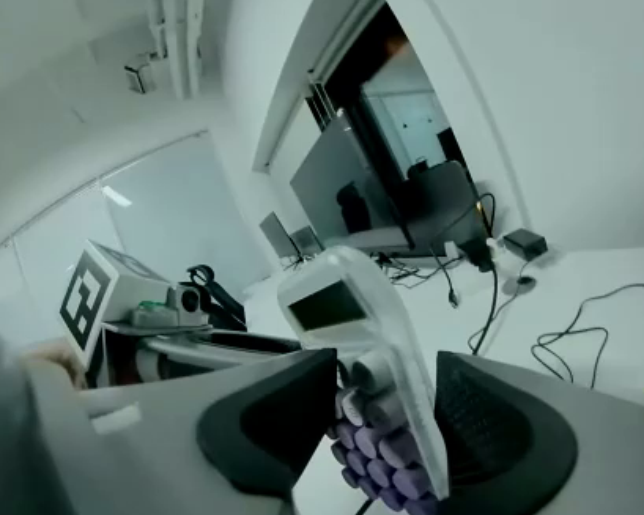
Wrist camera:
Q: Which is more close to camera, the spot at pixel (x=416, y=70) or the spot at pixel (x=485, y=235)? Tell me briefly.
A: The spot at pixel (x=485, y=235), it seems.
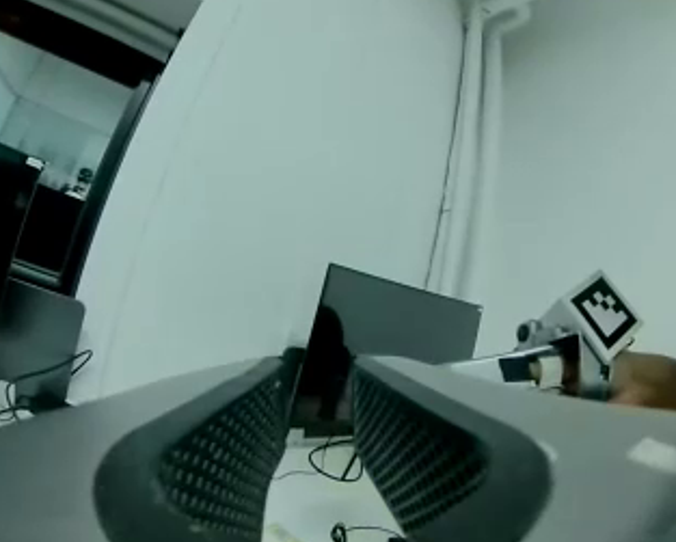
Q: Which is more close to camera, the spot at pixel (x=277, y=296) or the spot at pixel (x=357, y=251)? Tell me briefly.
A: The spot at pixel (x=277, y=296), it seems.
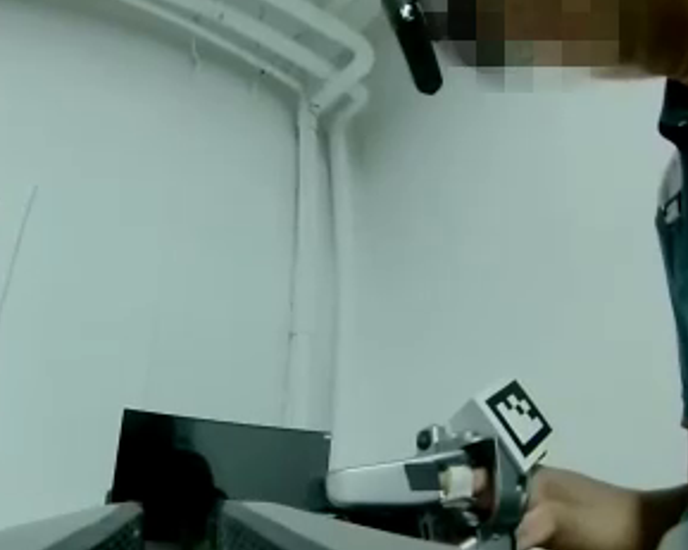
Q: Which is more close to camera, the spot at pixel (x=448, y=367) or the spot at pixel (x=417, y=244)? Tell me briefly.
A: The spot at pixel (x=448, y=367), it seems.
